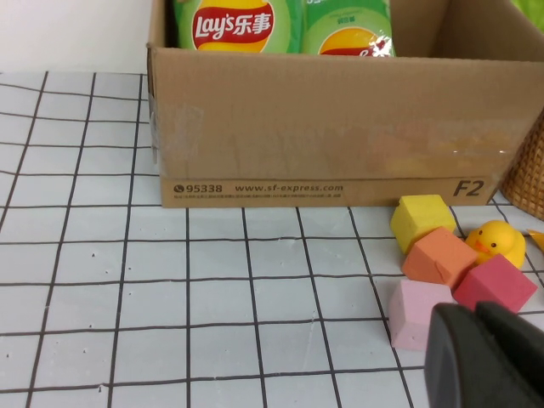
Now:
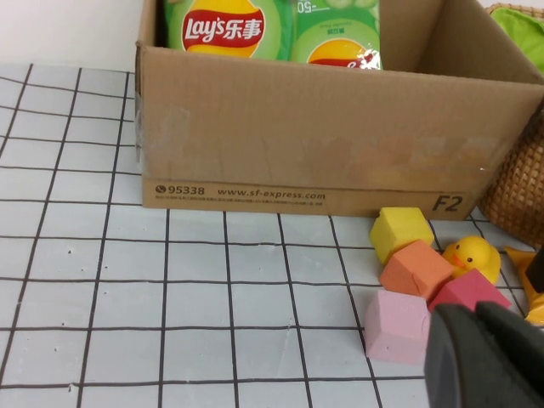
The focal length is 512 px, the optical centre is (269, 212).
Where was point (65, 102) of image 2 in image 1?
[81, 107]
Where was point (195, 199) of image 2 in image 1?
[214, 197]
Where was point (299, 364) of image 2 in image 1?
[325, 356]
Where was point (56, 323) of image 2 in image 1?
[84, 325]
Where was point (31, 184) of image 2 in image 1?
[52, 190]
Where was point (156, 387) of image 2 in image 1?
[184, 384]
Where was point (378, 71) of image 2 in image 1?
[391, 58]
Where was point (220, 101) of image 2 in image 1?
[233, 98]
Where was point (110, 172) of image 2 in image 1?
[129, 175]
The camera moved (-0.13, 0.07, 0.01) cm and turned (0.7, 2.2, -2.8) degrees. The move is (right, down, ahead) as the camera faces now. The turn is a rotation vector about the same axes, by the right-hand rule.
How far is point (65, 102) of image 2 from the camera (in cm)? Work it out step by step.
Match in image 1: (81, 107)
Lens distortion: small
Corrected for the turn = (81, 107) rotated by (-0.7, -2.2, 2.8) degrees = (64, 102)
Shift in x = 64 − 65 = -1 px, too small to triangulate
Estimated depth ≈ 54.8 cm
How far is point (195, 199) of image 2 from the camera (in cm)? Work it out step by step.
Match in image 1: (214, 197)
Lens distortion: small
Corrected for the turn = (214, 197) rotated by (-0.7, -2.2, 2.8) degrees = (195, 200)
Shift in y = 200 − 199 = 1 px, too small to triangulate
Estimated depth ≈ 45.1 cm
